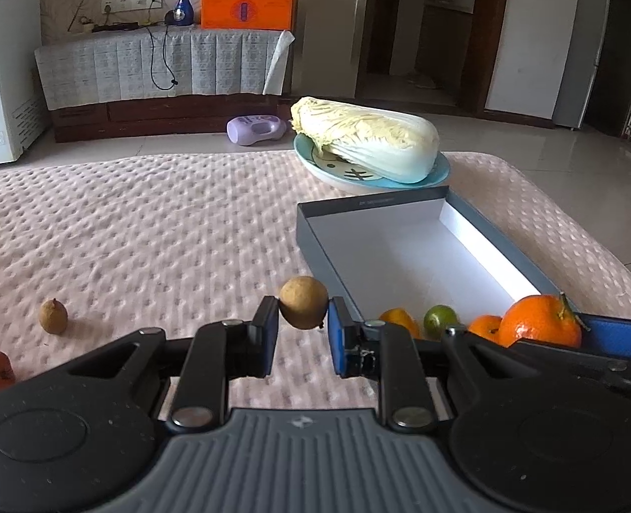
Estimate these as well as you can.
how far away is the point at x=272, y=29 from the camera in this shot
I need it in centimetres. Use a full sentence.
The camera sees the point at x=272, y=29 at a depth of 141.8 centimetres.
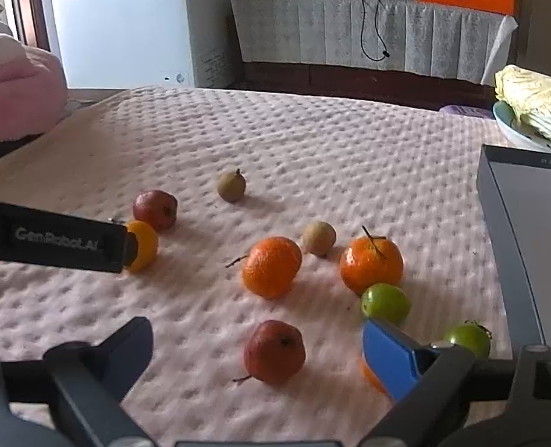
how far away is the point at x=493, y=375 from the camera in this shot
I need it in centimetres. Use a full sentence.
The camera sees the point at x=493, y=375 at a depth of 8.3 centimetres.
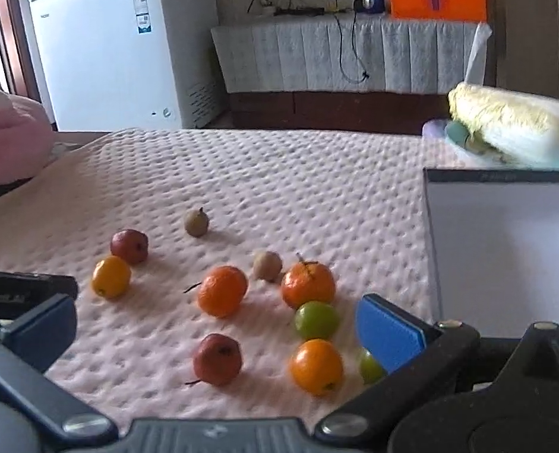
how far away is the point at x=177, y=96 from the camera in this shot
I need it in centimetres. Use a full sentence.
The camera sees the point at x=177, y=96 at a depth of 187.2 centimetres.
